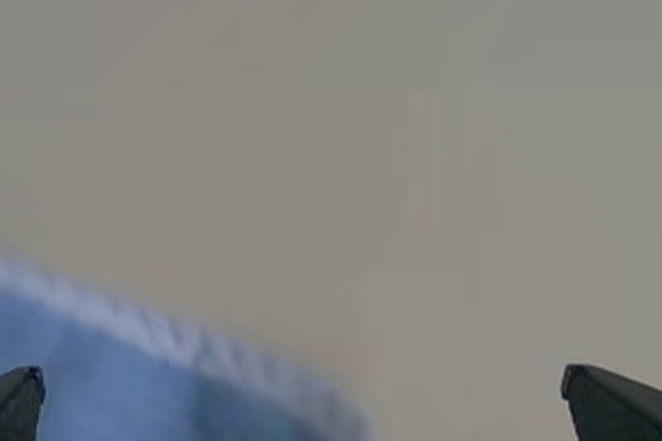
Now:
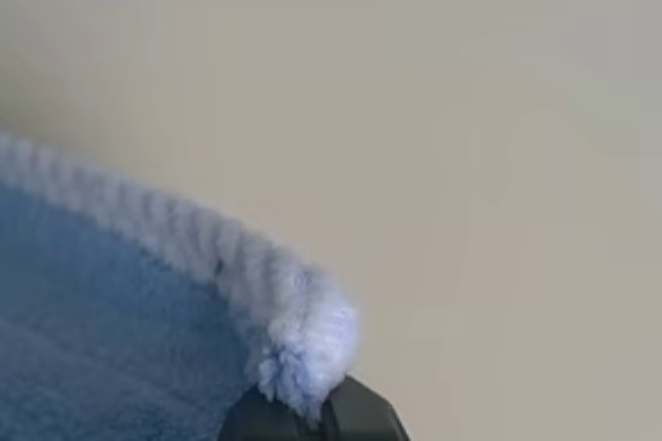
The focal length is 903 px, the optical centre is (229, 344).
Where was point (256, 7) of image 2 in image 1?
[118, 20]
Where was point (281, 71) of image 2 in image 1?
[159, 79]
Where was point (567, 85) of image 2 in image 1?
[464, 61]
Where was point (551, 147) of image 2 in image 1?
[465, 120]
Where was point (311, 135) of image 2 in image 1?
[206, 138]
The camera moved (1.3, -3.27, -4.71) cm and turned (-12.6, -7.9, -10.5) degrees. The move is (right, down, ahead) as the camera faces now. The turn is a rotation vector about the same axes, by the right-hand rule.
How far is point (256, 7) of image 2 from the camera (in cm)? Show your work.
Same point in image 1: (118, 20)
Lens distortion: small
Without the rotation = (118, 20) rotated by (12.6, 7.9, 10.5) degrees = (325, -231)
Parallax in y = -231 − 7 = -238 px
Pixels from centre = -231 − 344 = -575 px
Depth = (focal length × move down − pixels from centre × move ahead) ÷ parallax = (903 × (-3.27) − (-575) × (-4.71)) ÷ (-238) = (-2952.81 − 2708.25) ÷ (-238) = -5661.06 ÷ (-238) = 23.8 cm
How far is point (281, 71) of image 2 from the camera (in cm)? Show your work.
Same point in image 1: (159, 79)
Lens distortion: small
Without the rotation = (159, 79) rotated by (12.6, 7.9, 10.5) degrees = (357, -153)
Parallax in y = -153 − 71 = -224 px
Pixels from centre = -153 − 344 = -497 px
Depth = (focal length × move down − pixels from centre × move ahead) ÷ parallax = (903 × (-3.27) − (-497) × (-4.71)) ÷ (-224) = (-2952.81 − 2340.87) ÷ (-224) = -5293.68 ÷ (-224) = 23.6 cm
